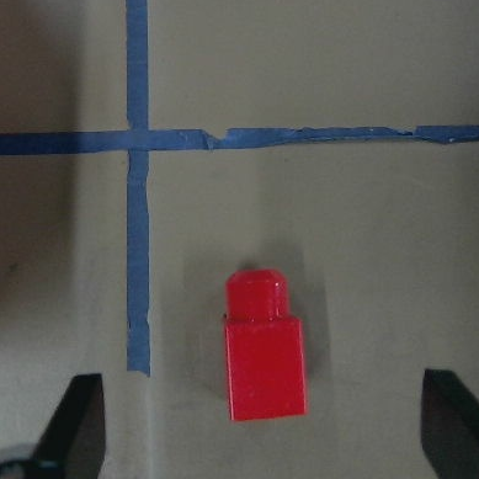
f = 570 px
Query: Fingertips to the red block: how far? Roughly is fine. Say it as you would aloud.
Result: Seven centimetres.
